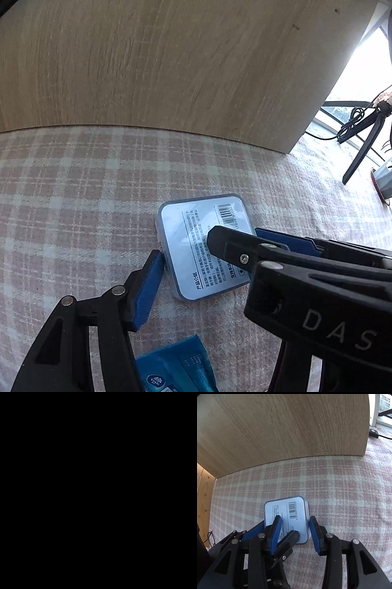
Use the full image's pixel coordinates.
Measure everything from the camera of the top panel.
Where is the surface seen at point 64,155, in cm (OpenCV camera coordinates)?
(-11.4, -3.6, 12.9)

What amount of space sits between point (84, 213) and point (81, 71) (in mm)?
117

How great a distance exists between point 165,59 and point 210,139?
9.1 centimetres

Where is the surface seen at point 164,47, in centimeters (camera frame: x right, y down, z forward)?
(-2.6, -11.4, 10.8)

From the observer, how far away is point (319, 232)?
175mm

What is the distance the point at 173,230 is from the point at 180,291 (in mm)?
34

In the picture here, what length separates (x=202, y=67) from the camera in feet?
0.414

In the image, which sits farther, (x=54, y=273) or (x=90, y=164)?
(x=90, y=164)

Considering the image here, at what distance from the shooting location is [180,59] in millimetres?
118

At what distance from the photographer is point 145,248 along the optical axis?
12.0 centimetres

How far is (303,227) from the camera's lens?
169 mm

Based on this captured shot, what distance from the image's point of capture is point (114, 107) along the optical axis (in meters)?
0.142

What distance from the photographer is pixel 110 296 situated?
0.069 m

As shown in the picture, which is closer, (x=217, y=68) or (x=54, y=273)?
(x=54, y=273)

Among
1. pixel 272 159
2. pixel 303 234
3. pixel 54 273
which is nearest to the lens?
pixel 54 273

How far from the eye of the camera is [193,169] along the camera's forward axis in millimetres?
159

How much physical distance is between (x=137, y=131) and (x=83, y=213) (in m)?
0.088

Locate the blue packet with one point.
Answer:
(176, 367)
